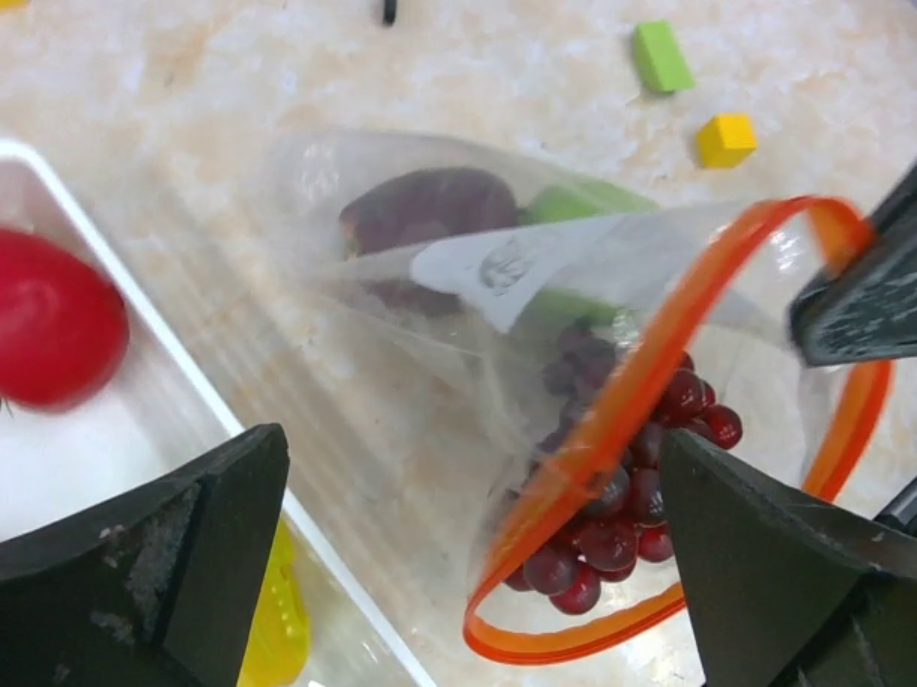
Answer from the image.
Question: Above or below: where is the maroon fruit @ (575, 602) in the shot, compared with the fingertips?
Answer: below

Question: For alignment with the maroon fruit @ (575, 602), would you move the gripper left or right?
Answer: right

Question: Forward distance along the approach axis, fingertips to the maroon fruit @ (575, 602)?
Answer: 0.6 centimetres

